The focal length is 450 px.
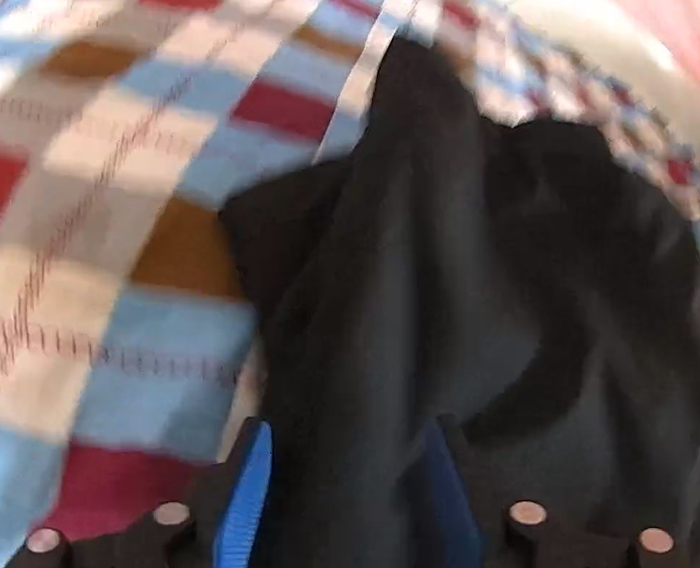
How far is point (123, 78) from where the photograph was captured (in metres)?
0.274

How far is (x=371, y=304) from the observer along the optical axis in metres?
0.178

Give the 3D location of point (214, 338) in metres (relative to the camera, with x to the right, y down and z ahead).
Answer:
(-0.067, 0.026, 0.212)

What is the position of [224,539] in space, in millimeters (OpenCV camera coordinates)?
(-22, 45, 67)

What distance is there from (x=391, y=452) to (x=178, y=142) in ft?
0.756

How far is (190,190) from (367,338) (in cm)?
15.2

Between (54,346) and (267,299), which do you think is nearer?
(54,346)

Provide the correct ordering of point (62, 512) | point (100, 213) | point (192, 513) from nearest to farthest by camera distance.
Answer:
1. point (192, 513)
2. point (62, 512)
3. point (100, 213)

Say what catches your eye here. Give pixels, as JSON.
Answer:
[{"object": "black garment", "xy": [469, 322]}]

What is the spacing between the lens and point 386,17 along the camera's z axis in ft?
1.717

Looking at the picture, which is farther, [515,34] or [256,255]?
[515,34]

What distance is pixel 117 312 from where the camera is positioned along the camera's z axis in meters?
0.195

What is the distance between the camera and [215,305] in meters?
0.222

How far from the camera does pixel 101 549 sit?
2.44 inches

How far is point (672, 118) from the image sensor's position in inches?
34.49

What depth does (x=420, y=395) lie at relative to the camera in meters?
0.175

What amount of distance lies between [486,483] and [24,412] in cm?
18.5

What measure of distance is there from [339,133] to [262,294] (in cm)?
17.5
